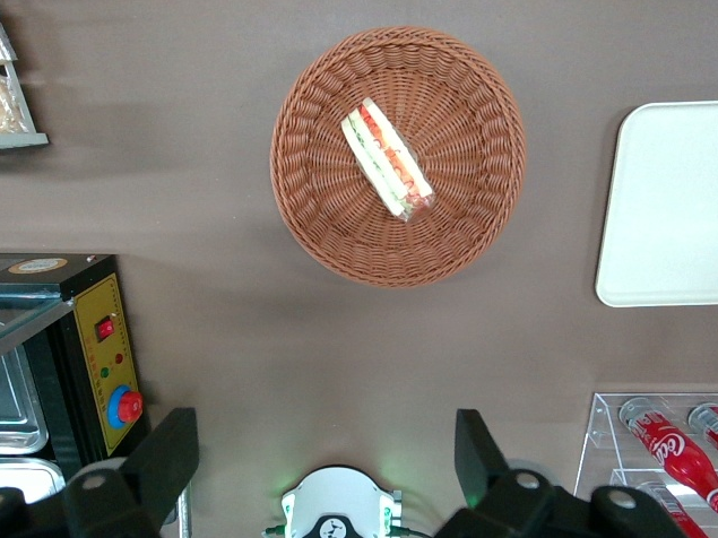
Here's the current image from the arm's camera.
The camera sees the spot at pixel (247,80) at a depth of 531 mm.
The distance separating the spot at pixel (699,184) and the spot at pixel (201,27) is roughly 643 mm.
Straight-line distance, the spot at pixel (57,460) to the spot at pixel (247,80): 523 mm.
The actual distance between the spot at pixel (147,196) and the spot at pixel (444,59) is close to 408 mm.
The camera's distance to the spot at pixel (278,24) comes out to 510 mm.
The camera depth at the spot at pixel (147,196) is 580 mm.
